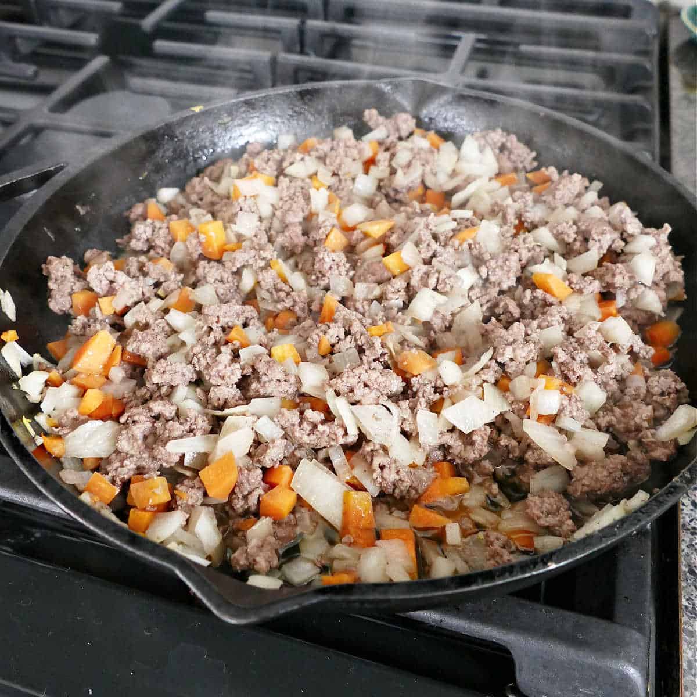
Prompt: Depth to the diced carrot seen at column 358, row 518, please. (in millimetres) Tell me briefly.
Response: 391 mm or so.

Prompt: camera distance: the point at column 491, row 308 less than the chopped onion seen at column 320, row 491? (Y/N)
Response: N

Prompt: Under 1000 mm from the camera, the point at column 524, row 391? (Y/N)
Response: Y

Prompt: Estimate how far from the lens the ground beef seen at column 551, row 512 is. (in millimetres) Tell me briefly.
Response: I'd say 386 mm.

